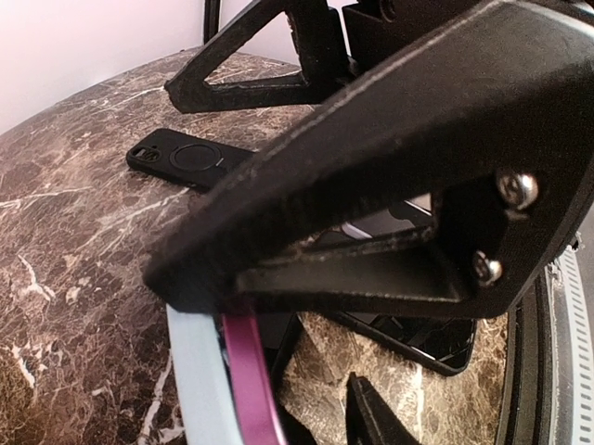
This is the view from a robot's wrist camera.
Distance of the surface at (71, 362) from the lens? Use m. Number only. 0.167
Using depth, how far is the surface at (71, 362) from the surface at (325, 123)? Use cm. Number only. 22.6
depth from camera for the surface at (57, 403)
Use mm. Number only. 145
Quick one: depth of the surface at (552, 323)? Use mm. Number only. 230
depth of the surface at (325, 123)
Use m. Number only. 0.041
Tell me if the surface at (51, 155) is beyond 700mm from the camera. No
